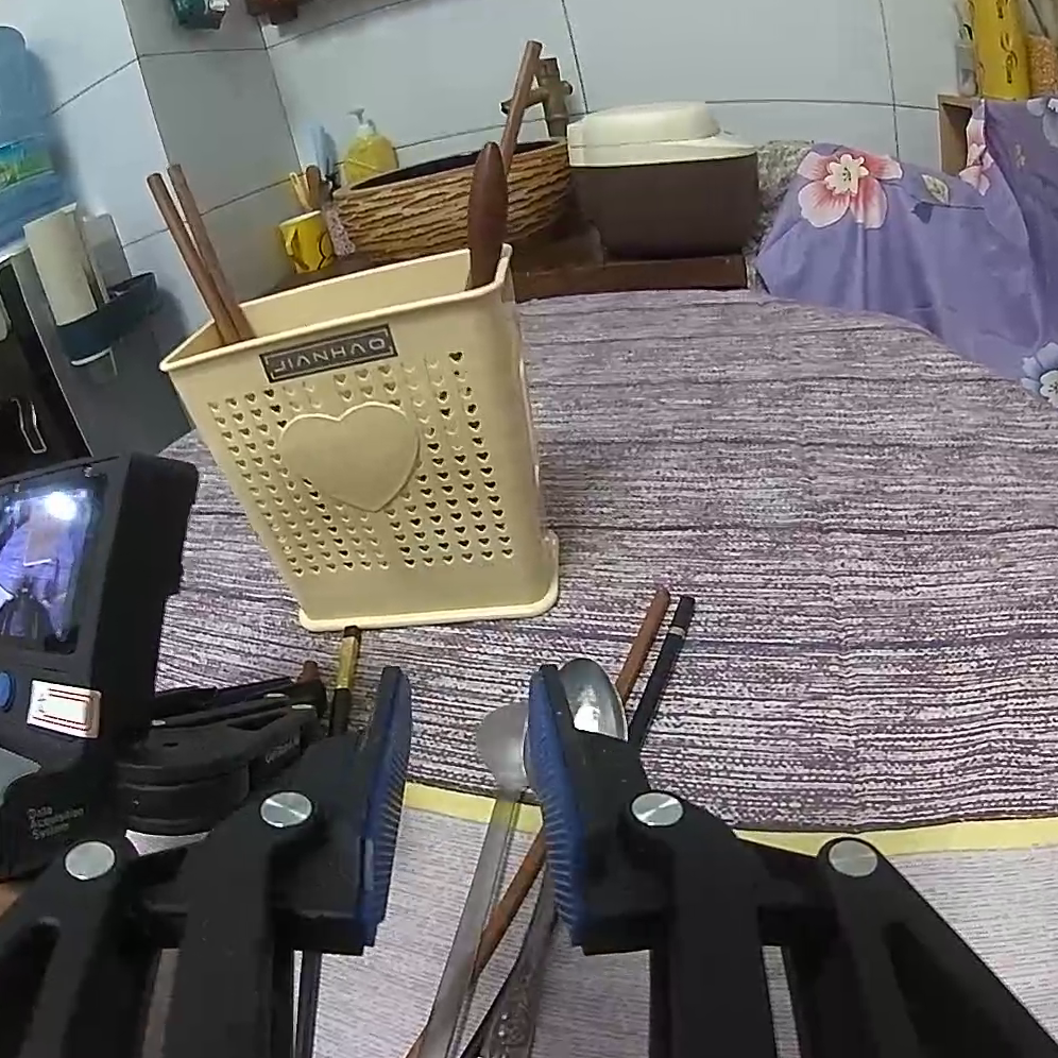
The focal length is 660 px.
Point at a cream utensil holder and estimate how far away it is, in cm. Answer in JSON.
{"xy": [370, 426], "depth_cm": 24.7}
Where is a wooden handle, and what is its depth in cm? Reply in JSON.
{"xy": [529, 56], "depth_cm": 23.4}
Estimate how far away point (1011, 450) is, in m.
0.296
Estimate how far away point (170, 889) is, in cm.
6.5
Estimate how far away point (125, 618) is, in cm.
14.7
